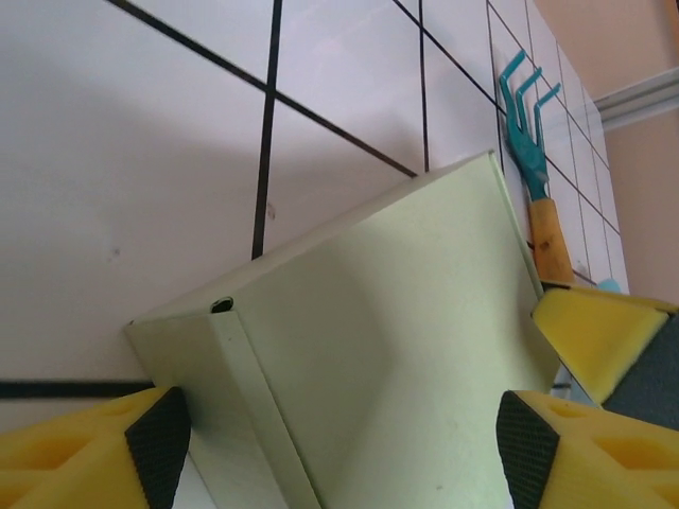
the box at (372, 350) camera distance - 4in.
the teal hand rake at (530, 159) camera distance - 13in.
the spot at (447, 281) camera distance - 5in.
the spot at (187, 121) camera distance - 5in.
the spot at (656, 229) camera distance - 23in.
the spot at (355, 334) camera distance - 4in.
